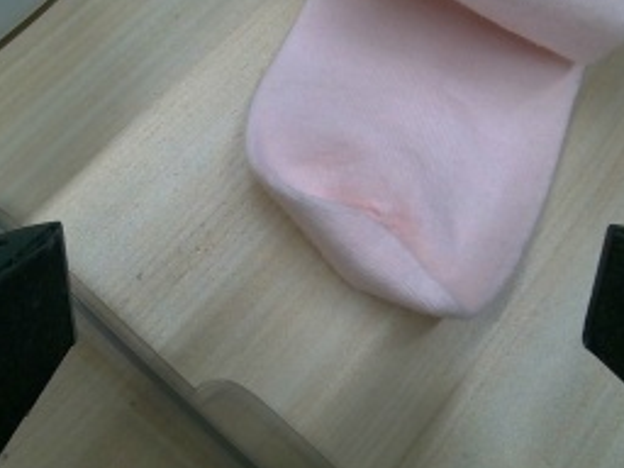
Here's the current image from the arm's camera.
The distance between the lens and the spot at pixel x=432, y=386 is 4.9 in.
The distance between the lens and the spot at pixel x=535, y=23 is 5.6 in.
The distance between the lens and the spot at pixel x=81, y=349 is 4.7 in.
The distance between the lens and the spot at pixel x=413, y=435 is 4.8 in.
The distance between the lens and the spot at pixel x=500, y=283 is 5.3 in.
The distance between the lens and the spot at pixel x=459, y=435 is 4.8 in.
